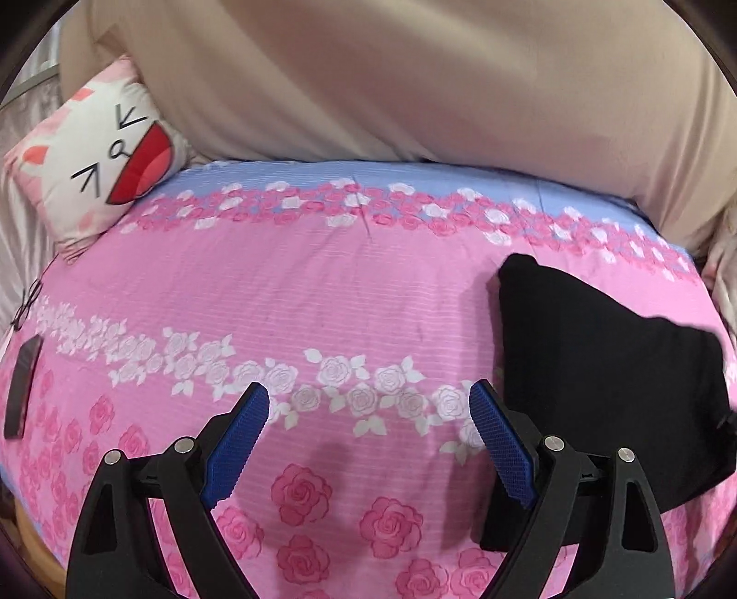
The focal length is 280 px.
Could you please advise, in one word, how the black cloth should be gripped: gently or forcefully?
Gently
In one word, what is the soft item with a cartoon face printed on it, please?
Pillow
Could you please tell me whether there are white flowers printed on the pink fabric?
Yes, there are.
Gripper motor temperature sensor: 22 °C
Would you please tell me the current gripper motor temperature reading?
It is 22 °C.
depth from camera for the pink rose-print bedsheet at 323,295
24.6 centimetres.
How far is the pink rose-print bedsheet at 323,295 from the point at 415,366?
10.1 centimetres.
